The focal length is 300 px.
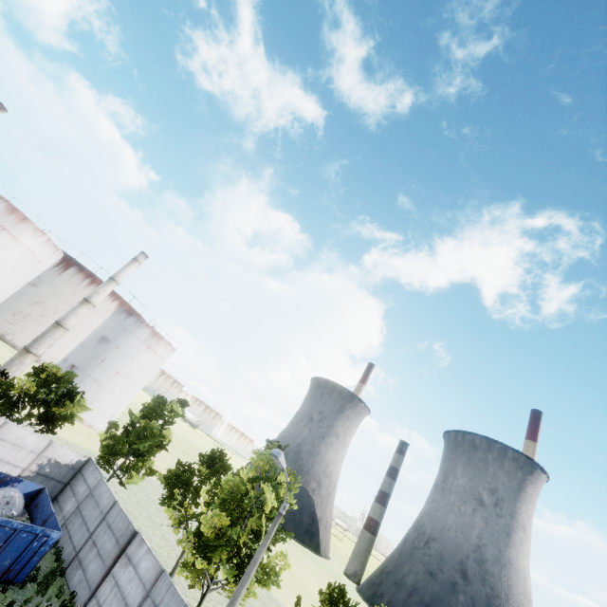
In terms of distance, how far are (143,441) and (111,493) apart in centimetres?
466

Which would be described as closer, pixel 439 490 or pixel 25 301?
pixel 25 301

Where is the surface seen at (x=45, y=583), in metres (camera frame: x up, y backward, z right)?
(-13.38, -14.49, -12.30)

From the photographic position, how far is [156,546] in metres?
25.7

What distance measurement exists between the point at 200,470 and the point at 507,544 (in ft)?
252

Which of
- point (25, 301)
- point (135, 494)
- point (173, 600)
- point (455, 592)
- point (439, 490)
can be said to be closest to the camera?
point (173, 600)

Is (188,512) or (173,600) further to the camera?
(188,512)

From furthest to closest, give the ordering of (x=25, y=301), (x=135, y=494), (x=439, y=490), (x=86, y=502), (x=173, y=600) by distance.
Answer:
(x=439, y=490)
(x=25, y=301)
(x=135, y=494)
(x=86, y=502)
(x=173, y=600)

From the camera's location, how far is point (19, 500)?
1555cm

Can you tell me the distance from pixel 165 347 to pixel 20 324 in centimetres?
4155

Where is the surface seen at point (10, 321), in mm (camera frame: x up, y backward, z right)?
(-4155, -68188, -65737)

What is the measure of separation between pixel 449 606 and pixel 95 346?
7951 cm

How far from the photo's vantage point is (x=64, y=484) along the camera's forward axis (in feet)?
67.0

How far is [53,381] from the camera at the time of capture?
2214 cm

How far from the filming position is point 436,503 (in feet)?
244

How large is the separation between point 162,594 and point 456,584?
72.6 meters

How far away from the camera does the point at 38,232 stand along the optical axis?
4038 centimetres

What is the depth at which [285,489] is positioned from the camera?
1706cm

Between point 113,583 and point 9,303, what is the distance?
3171 inches

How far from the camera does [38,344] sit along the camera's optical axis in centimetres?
4191

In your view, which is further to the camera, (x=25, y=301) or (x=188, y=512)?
(x=25, y=301)

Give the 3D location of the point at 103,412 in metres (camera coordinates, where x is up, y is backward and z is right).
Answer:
(-17.43, -48.72, -32.05)

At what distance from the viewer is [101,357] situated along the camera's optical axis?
48969 mm
